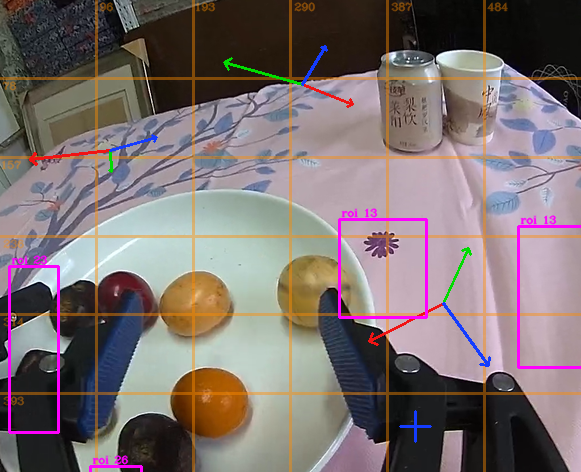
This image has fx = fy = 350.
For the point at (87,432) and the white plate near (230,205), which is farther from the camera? The white plate near (230,205).
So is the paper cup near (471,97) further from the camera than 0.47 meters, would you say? No.
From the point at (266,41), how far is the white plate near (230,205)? 0.873 meters.
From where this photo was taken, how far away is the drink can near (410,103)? 0.292 meters.
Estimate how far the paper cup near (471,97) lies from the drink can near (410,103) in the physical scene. 0.065 meters.
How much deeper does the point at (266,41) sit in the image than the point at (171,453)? 0.807 meters.
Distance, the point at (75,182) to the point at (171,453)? 0.415 meters.
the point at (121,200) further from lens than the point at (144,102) No.
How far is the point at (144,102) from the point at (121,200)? 0.832 meters.
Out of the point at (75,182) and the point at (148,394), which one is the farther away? The point at (75,182).
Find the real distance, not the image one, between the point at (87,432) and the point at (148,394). 0.138 meters.
